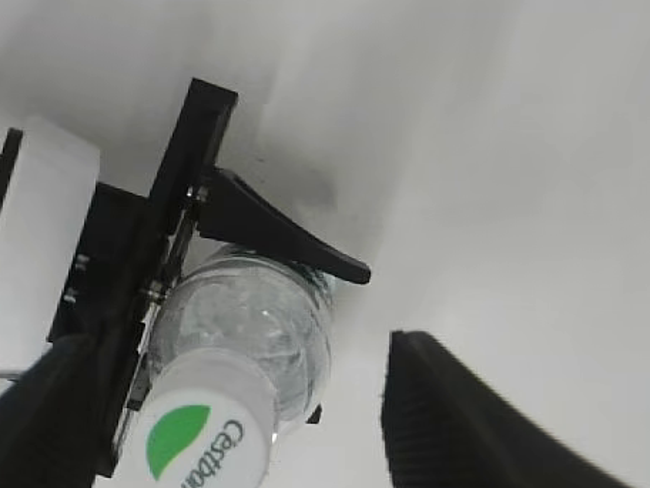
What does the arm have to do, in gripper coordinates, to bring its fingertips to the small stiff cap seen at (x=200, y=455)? left: 0.9cm / down: 2.8cm / forward: 1.4cm
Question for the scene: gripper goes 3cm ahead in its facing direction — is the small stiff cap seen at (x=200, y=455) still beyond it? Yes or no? no
